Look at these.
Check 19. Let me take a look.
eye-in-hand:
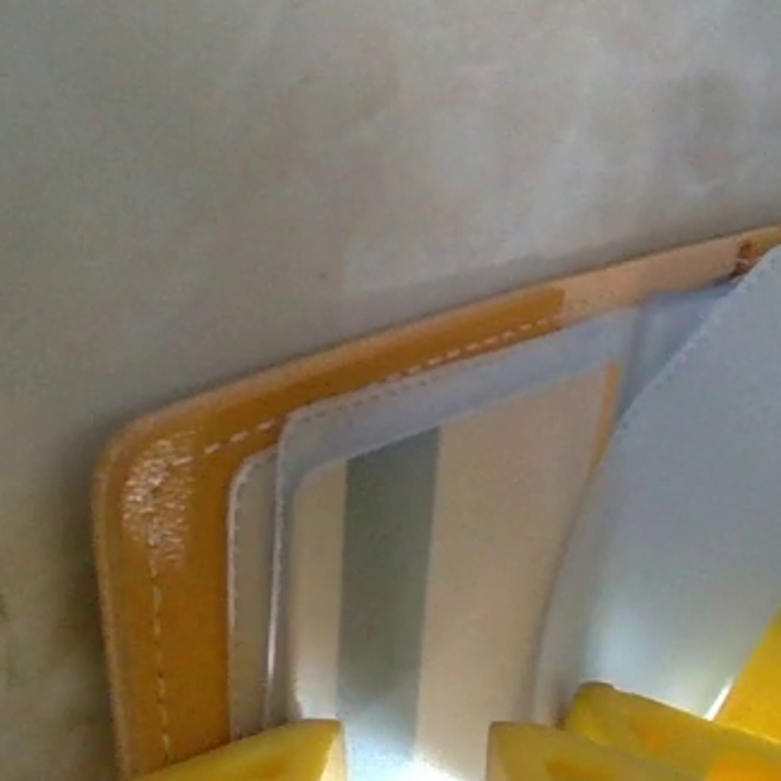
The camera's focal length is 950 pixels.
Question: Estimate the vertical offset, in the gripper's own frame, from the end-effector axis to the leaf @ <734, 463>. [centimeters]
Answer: up by 0.8 centimeters

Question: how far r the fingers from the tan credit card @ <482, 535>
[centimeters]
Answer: 2.5 centimeters

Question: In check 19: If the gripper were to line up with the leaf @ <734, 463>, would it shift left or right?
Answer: right

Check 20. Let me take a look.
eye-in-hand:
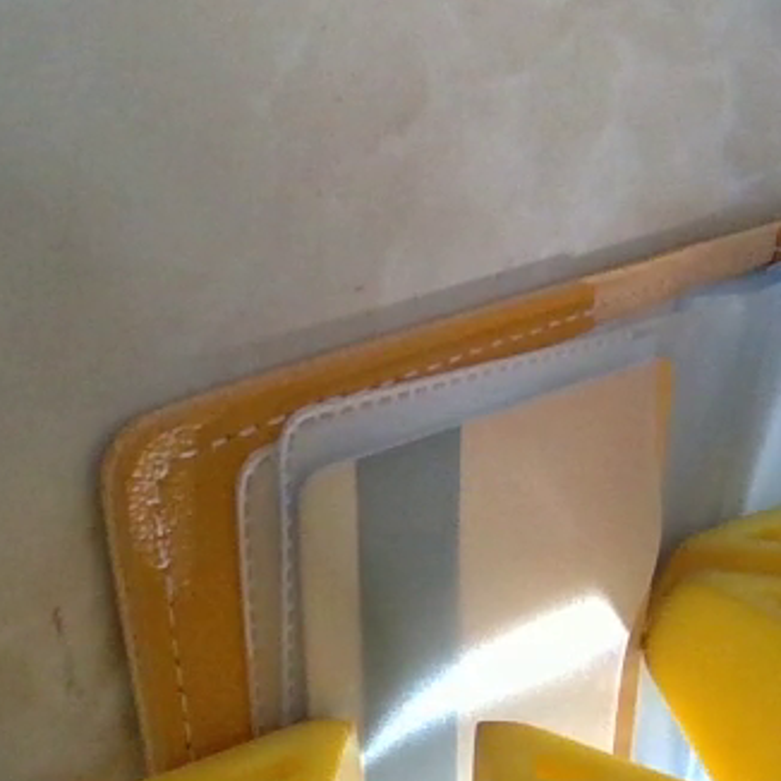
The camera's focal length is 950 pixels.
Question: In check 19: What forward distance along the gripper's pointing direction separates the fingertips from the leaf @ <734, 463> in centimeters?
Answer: 4.9 centimeters

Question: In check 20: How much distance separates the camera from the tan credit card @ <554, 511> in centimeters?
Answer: 10.8 centimeters

